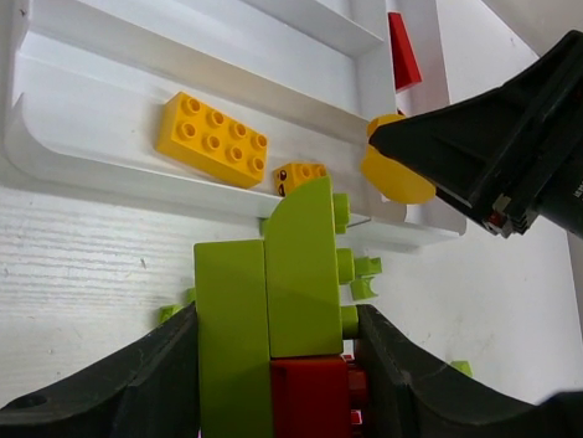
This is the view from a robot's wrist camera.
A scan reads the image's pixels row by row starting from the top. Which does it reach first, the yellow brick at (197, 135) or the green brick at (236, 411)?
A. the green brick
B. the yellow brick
B.
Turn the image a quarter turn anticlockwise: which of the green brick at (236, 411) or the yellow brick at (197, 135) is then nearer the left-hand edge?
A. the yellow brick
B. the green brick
A.
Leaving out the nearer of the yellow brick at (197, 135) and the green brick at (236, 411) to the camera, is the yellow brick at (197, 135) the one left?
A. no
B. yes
B.
